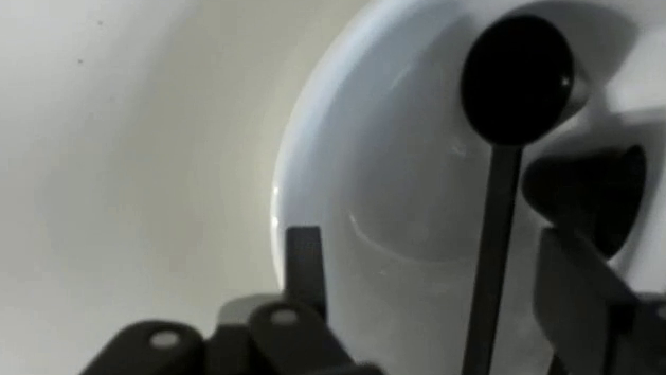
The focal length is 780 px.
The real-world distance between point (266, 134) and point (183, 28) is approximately 4cm.
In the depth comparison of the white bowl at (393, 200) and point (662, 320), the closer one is point (662, 320).
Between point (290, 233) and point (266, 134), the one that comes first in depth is point (290, 233).
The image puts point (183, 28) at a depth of 20cm.
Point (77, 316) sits 22cm from the camera.
